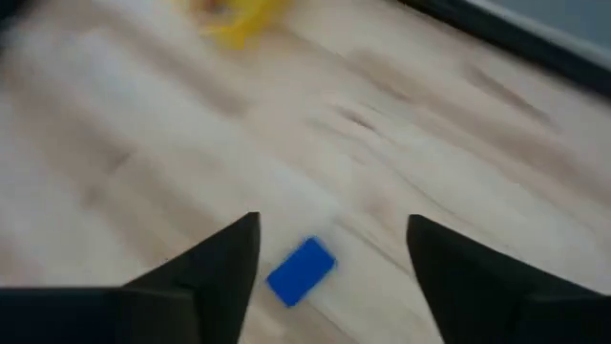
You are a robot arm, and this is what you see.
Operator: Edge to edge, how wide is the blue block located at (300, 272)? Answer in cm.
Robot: About 3.5 centimeters across.
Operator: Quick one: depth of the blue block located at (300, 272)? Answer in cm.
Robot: I'd say 28.6 centimeters.
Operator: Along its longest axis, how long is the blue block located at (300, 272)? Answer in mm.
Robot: close to 61 millimeters
